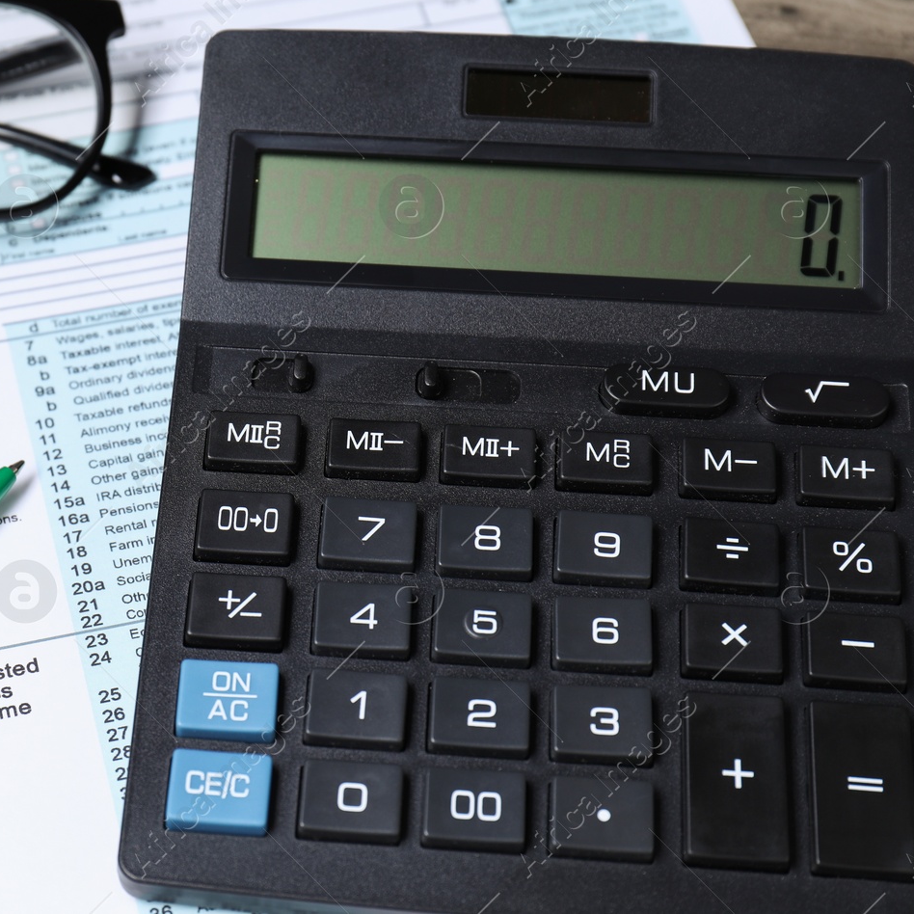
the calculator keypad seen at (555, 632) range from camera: 30.8 centimetres.
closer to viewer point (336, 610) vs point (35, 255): Point (336, 610).
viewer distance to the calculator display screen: 33.9 centimetres.
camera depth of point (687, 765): 29.8 centimetres.
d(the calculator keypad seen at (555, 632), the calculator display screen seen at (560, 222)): 7.8 centimetres.
